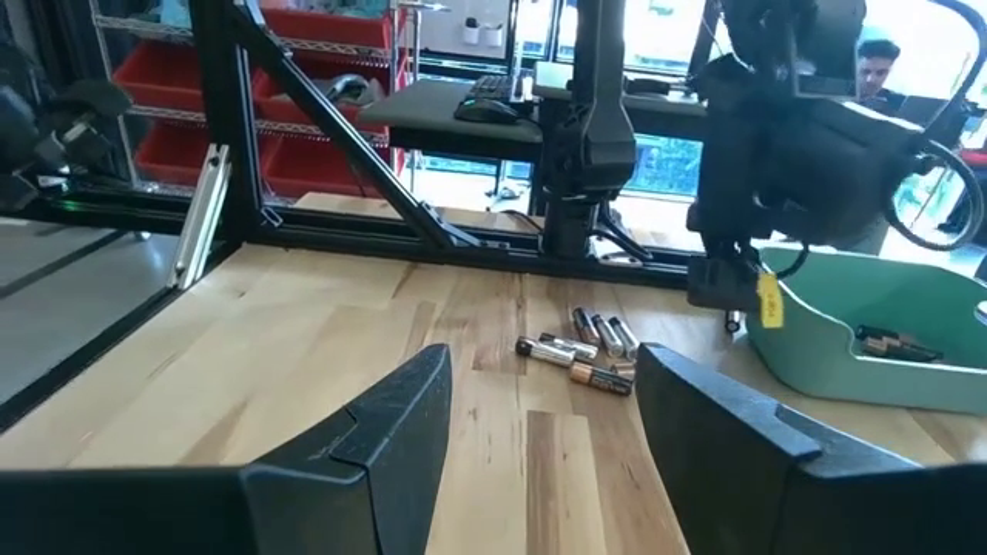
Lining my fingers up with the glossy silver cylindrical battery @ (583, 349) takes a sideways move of 56 mm right.
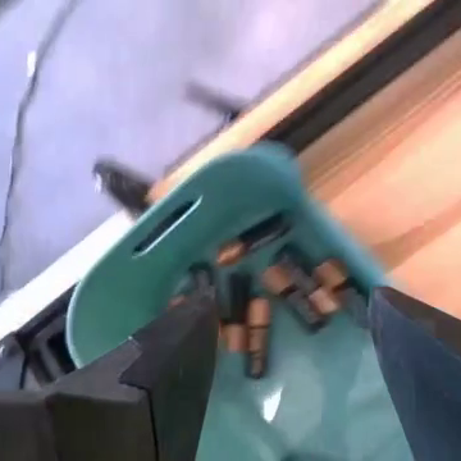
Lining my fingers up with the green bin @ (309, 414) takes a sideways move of 18 mm right.
